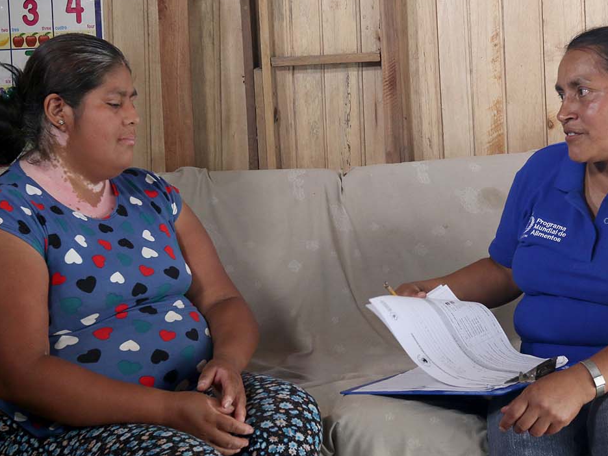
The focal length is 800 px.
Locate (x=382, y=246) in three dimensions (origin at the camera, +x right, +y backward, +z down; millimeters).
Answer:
(208, -2128, 49)

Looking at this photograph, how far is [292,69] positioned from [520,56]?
73 cm

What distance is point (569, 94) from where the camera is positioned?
1468 millimetres

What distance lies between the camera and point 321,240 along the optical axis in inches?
85.3

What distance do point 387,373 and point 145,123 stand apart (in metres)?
1.37

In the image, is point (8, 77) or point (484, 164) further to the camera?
point (8, 77)

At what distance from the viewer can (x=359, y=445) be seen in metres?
1.42

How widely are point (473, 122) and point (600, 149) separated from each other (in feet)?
3.72

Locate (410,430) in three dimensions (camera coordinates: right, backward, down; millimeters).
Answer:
(188, -1404, 355)

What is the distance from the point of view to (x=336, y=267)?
7.04 ft

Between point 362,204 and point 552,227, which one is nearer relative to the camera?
point 552,227

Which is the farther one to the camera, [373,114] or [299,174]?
[373,114]

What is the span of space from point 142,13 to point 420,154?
1.03 m

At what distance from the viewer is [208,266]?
1.67 m

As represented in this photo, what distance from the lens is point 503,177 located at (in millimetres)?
2135

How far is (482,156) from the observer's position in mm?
2195

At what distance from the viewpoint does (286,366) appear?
1.94 m

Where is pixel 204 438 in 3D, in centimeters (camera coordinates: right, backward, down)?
(-15, -127, 33)

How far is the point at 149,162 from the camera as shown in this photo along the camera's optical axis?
9.06ft

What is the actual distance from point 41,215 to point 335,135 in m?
1.42

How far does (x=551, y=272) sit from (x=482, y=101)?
1.20 m

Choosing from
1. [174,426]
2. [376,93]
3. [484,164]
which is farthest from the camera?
[376,93]

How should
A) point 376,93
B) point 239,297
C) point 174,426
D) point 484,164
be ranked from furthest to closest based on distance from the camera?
point 376,93 > point 484,164 > point 239,297 > point 174,426
